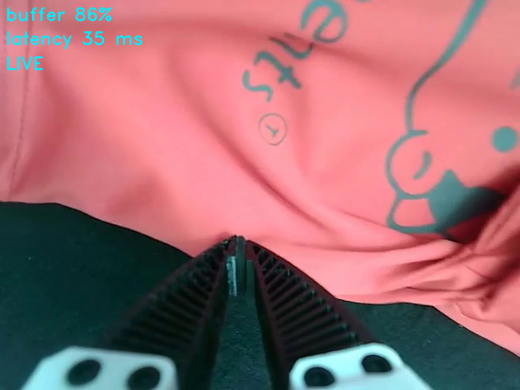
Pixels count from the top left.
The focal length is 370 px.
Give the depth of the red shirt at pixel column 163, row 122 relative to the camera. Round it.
About 14 cm
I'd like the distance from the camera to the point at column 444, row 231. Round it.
About 15 cm
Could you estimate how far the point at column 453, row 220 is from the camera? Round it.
About 15 cm
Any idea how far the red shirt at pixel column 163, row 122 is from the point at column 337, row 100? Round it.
About 6 cm
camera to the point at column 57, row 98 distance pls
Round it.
About 13 cm
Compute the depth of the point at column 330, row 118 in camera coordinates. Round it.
About 13 cm
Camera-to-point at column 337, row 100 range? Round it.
About 13 cm
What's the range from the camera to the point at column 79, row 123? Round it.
About 14 cm
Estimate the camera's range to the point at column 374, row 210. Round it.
About 15 cm
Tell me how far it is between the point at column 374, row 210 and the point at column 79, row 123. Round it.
About 12 cm
